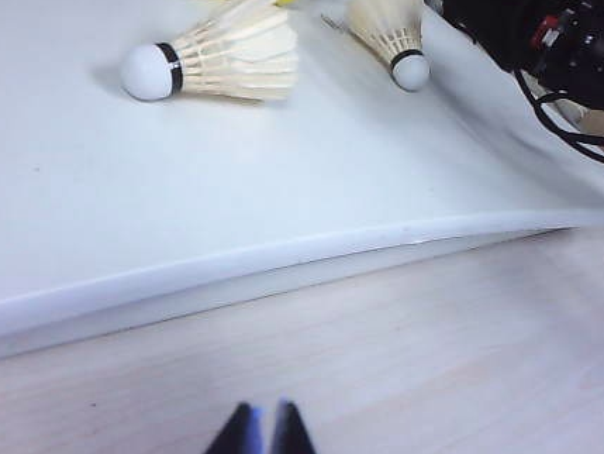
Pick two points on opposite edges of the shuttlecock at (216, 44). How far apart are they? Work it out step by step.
Actual size ≈ 7.4 cm
Edge pixels: (149, 44), (294, 44)
Size in pixels = 294 - 149 = 145 px
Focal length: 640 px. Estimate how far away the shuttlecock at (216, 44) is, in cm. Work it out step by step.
Distance = focal length · actual size / size in pixels = 640 · 7.4 / 145 = 32.7 cm
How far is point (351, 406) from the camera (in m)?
0.304
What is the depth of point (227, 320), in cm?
31.1
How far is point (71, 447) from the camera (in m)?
0.234
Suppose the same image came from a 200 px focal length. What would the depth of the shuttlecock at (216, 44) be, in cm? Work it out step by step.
Distance = focal length · actual size / size in pixels = 200 · 7.4 / 145 = 10.2 cm
